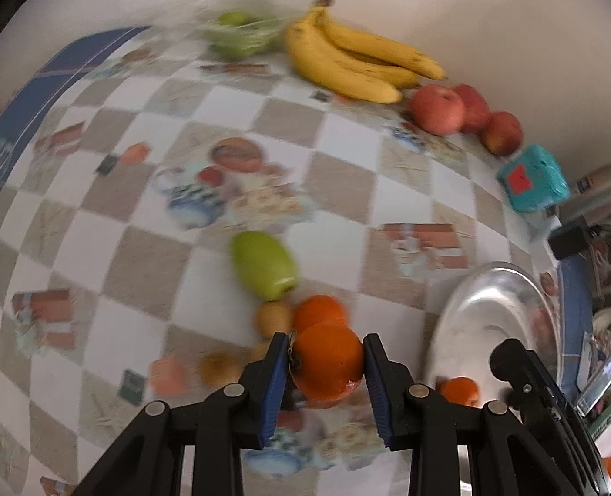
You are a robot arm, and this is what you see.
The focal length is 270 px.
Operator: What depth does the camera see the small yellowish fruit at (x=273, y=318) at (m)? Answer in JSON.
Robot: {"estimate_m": 0.166}
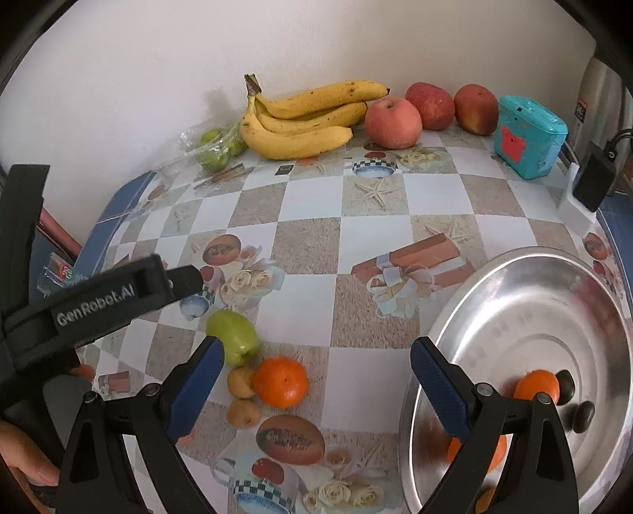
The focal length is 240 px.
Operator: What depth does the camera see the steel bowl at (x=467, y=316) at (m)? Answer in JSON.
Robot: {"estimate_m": 0.139}
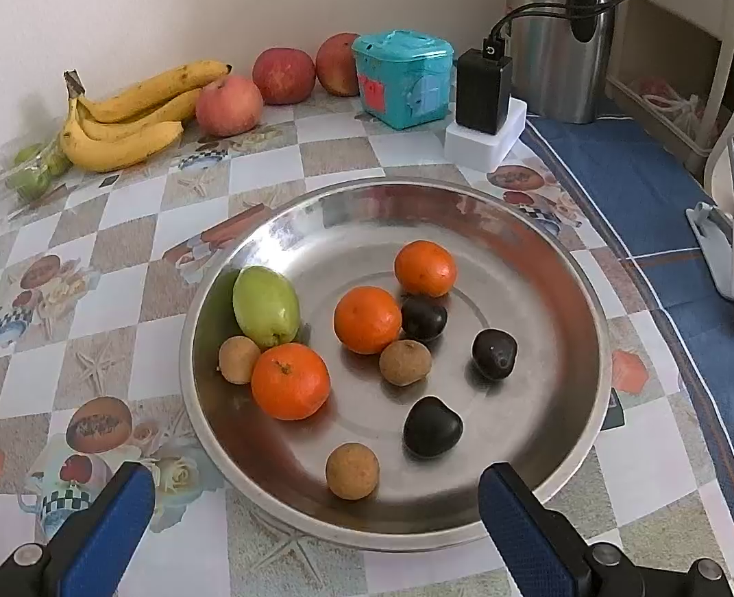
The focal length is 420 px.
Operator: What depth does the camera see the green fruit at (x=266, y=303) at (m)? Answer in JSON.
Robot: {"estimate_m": 0.223}
